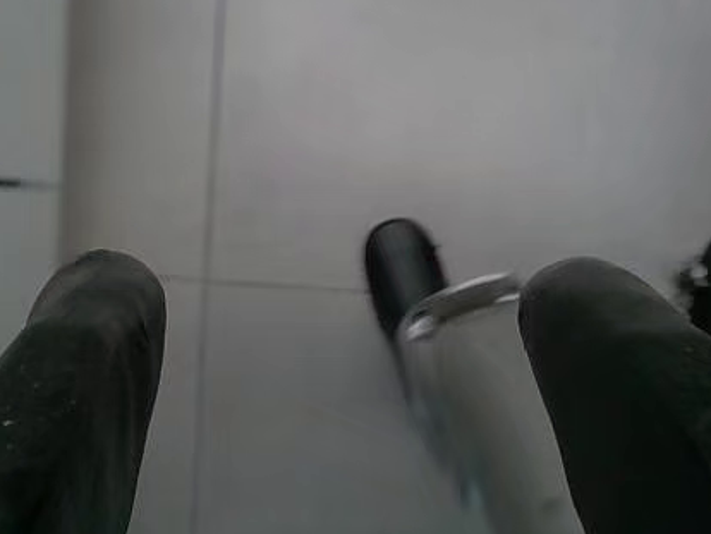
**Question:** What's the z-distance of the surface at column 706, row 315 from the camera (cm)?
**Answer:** About 66.1 cm.

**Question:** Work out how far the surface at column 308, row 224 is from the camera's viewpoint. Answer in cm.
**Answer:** About 65.2 cm.

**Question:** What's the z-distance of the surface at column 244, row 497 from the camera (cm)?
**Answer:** About 67.2 cm.

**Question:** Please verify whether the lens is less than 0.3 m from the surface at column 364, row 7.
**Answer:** No.

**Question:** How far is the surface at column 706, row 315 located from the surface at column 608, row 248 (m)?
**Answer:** About 0.106 m.

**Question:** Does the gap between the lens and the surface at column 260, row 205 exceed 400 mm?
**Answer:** Yes.

